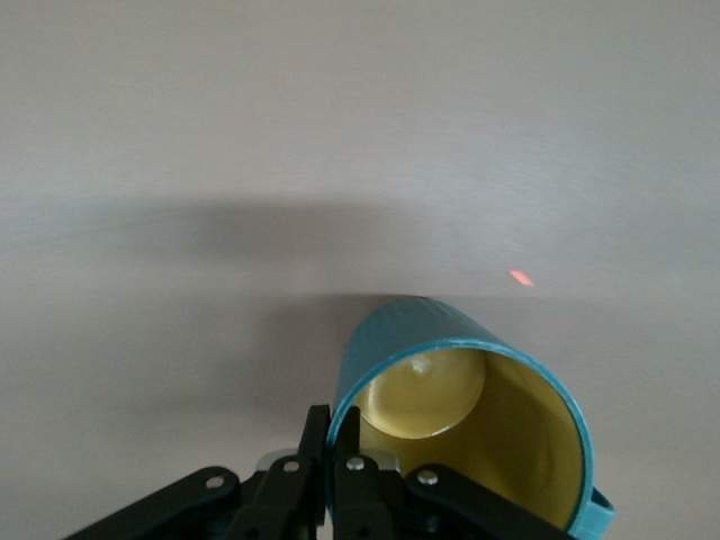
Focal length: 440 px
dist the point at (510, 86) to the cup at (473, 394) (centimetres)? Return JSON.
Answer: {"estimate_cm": 15.6}
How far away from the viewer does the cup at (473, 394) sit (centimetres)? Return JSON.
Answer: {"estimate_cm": 22.2}
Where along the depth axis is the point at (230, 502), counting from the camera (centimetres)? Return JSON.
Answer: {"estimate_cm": 10.7}
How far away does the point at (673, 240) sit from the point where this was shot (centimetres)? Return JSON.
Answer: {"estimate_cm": 22.2}
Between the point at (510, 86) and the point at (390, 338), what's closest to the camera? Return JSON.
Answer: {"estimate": "point at (390, 338)"}
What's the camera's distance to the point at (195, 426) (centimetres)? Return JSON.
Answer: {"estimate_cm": 24.0}
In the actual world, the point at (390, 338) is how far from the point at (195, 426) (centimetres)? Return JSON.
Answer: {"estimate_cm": 14.7}
